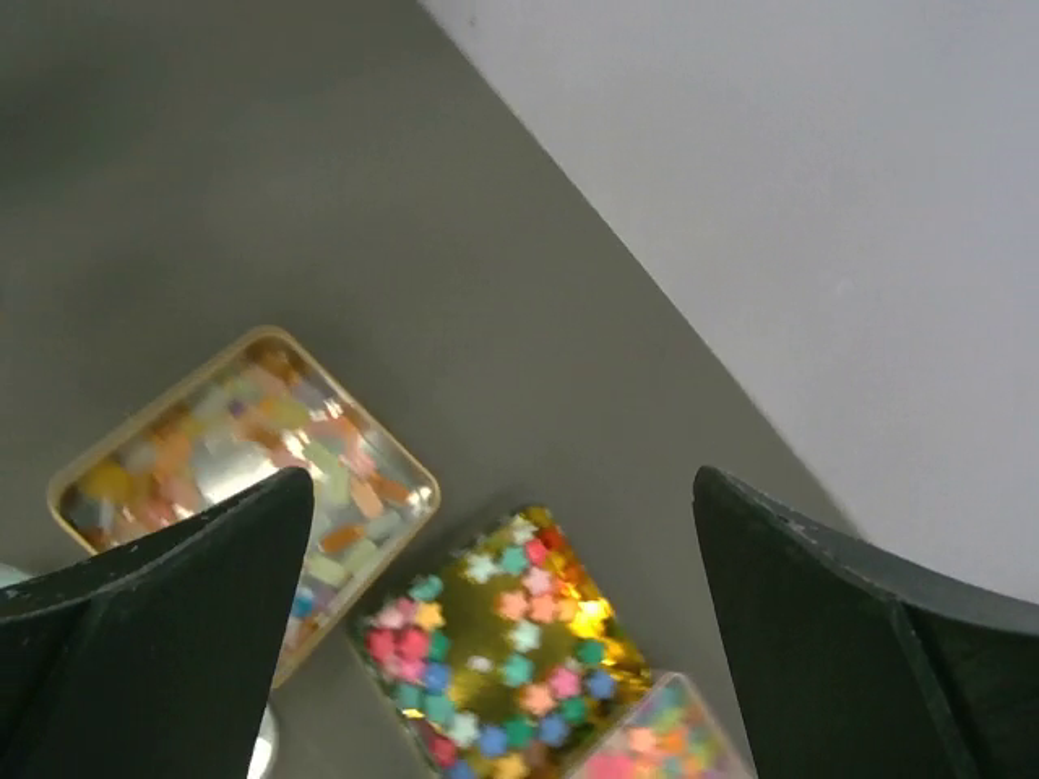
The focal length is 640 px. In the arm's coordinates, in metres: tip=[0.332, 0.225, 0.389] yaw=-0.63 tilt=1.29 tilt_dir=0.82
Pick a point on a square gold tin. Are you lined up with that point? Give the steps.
Square gold tin: pixel (262, 409)
Spot straight below the gripper: (319, 598)
Error right in the picture ~ -0.059 m
Error up in the picture ~ 0.135 m
Picture right, in the arm's axes = (cos(yaw), sin(yaw)) = (cos(-0.63), sin(-0.63)) = (0.808, -0.589)
Picture up, in the arm's axes = (-sin(yaw), cos(yaw)) = (0.589, 0.808)
Move = error right * picture right + error up * picture up = -0.059 * (0.808, -0.589) + 0.135 * (0.589, 0.808) = (0.032, 0.144) m
Goal = tip + move = (0.332, 0.225) + (0.032, 0.144) = (0.364, 0.369) m
Distance to move = sqrt(0.032**2 + 0.144**2) = 0.148 m
Lined up (within 0.02 m)? 0.148 >= 0.02, so no
